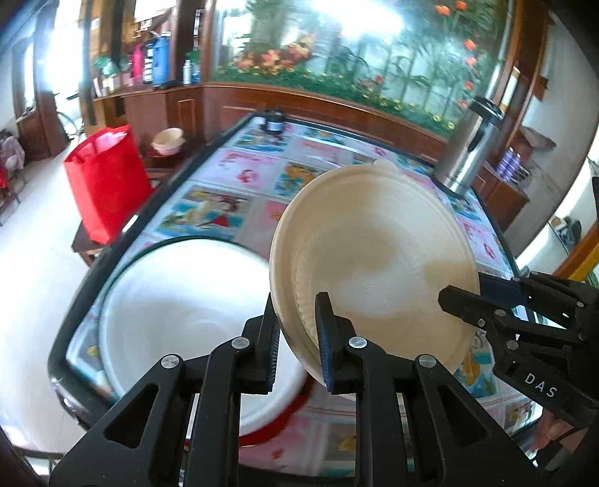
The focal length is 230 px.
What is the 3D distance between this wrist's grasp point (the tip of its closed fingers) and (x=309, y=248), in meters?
0.034

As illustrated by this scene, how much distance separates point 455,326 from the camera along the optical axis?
0.123 metres

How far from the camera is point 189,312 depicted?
0.187 metres

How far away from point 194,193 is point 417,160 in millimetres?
664

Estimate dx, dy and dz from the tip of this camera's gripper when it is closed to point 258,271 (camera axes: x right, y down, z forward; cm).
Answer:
(-3.1, -1.4, 5.5)

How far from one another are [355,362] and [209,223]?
12.05 inches

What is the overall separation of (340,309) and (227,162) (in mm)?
409

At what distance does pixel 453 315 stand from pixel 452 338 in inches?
0.69

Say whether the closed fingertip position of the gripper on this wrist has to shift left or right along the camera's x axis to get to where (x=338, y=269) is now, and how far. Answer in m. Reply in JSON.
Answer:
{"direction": "right", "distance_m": 0.027}

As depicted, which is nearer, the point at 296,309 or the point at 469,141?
the point at 296,309

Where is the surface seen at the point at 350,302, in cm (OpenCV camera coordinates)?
(3.6, 3.7, 14.7)

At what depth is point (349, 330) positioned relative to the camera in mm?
88

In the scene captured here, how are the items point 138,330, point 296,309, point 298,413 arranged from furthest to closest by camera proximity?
point 298,413 → point 138,330 → point 296,309

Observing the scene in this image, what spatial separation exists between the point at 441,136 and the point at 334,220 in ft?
4.916

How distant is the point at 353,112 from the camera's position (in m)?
1.131

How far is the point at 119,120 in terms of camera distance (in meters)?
1.315

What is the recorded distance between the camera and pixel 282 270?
10.6 cm

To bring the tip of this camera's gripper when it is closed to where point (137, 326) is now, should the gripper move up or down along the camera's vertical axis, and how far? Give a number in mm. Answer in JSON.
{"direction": "down", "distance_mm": 32}

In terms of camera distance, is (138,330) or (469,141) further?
(469,141)

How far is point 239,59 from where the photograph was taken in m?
1.014

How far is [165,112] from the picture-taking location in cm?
109.5

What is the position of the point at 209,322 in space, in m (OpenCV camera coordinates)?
(-0.079, 0.069, 0.191)

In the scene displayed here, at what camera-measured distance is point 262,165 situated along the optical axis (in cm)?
45.5

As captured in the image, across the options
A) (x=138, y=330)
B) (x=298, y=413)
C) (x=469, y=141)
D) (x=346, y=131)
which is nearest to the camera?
(x=138, y=330)

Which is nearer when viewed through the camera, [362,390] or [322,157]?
[362,390]

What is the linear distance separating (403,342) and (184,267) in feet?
0.586

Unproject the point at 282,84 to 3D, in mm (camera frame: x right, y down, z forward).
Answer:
(-80, -935, 1104)
